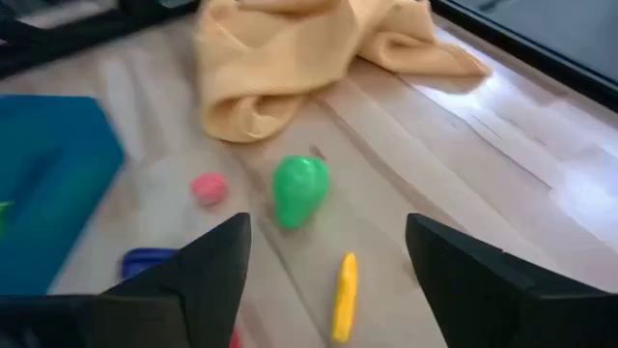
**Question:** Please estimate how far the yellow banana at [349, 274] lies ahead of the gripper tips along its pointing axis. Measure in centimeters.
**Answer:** ~9.7 cm

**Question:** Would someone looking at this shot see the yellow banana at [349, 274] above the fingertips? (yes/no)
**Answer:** No

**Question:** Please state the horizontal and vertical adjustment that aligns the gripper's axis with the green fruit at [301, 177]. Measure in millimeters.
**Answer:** Left by 15 mm, down by 35 mm

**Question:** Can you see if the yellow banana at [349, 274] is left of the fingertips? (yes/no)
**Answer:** No

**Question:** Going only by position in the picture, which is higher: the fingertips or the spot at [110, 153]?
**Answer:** The spot at [110, 153]

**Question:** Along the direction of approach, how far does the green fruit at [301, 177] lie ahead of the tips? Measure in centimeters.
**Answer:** ~13.7 cm

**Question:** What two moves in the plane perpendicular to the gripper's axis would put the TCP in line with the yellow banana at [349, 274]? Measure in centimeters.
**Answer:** Right by 2.0 cm, down by 9.7 cm

